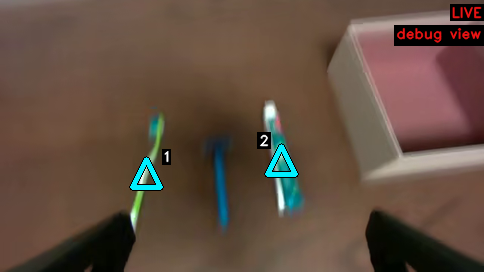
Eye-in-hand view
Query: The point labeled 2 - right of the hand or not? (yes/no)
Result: yes
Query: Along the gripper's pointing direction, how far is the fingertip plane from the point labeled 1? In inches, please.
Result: 8.1 inches
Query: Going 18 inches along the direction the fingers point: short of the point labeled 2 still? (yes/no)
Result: no
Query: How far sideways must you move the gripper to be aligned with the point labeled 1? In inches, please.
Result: 5.2 inches to the left
